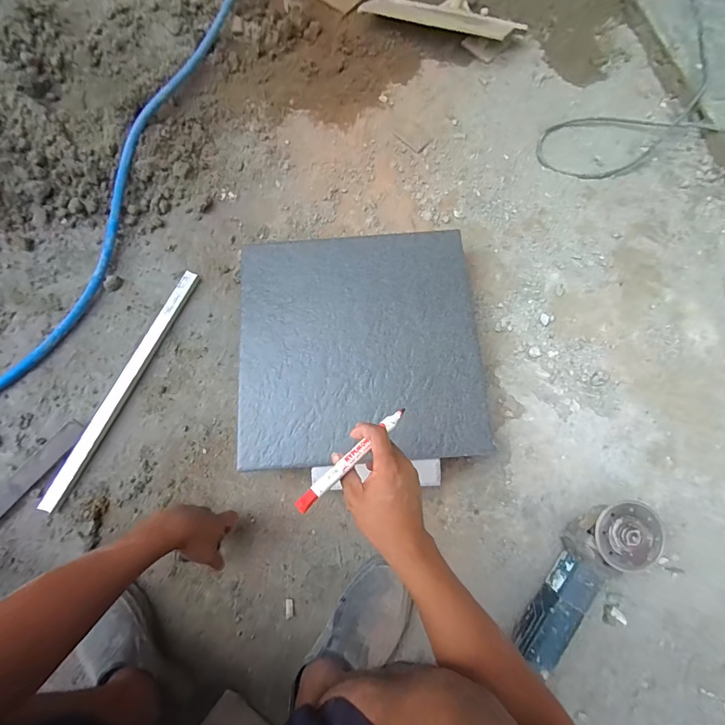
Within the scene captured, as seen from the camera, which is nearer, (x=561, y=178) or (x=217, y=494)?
(x=217, y=494)

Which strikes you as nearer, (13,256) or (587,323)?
(587,323)

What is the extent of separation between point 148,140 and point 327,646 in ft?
3.358

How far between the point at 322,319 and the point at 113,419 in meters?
0.434

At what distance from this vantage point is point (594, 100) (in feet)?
2.915

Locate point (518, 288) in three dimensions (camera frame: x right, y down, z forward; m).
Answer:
(0.297, -0.140, 0.718)

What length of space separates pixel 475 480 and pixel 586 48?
1100mm

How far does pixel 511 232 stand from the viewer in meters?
0.764

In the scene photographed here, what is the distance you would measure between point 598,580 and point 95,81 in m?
1.374

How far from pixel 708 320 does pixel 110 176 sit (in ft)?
4.036

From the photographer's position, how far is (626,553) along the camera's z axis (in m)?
0.520

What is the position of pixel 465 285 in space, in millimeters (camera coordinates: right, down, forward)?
(181, -136, 665)

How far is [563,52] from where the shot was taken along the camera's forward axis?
941 mm

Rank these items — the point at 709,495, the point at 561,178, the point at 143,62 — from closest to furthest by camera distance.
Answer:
the point at 709,495 < the point at 561,178 < the point at 143,62

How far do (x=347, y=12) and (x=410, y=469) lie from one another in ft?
3.856

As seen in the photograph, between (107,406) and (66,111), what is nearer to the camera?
(107,406)

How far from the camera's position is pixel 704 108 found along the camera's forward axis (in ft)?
2.675

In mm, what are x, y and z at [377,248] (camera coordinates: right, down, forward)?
(27, -206, 683)

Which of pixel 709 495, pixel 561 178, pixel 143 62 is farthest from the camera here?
pixel 143 62

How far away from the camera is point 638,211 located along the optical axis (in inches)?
29.73

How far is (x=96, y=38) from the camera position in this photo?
0.873 meters

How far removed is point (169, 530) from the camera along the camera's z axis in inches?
17.74

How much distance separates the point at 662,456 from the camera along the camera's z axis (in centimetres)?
63.1
